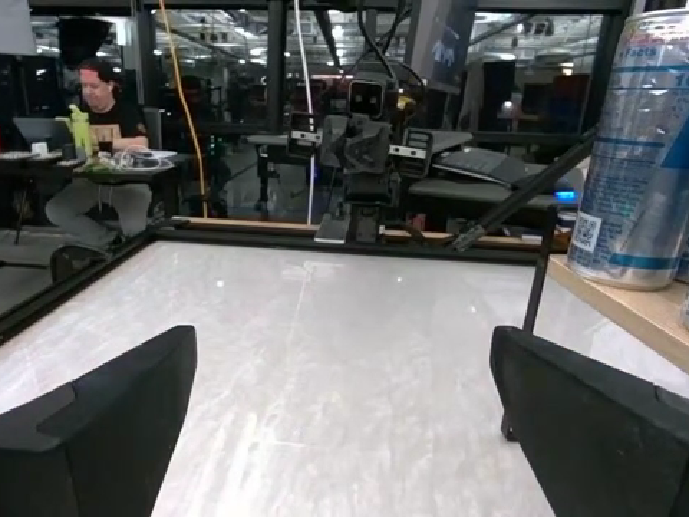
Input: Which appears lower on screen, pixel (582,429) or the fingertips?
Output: Pixel (582,429) is lower in the shot.
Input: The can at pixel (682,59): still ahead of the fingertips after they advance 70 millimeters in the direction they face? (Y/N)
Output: Y
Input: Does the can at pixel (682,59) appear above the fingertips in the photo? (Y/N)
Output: Y.
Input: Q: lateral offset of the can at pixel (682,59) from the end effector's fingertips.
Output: I'd say 16.6 centimeters right.
